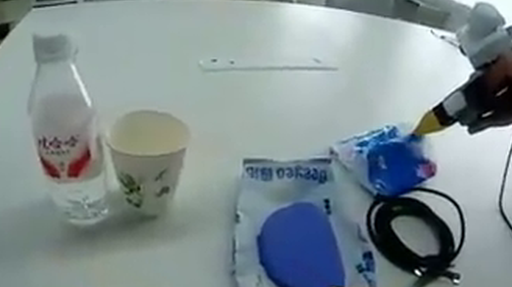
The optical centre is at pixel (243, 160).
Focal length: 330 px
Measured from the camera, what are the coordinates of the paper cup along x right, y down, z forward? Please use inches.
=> (-2.9, 0.2, 9.7)
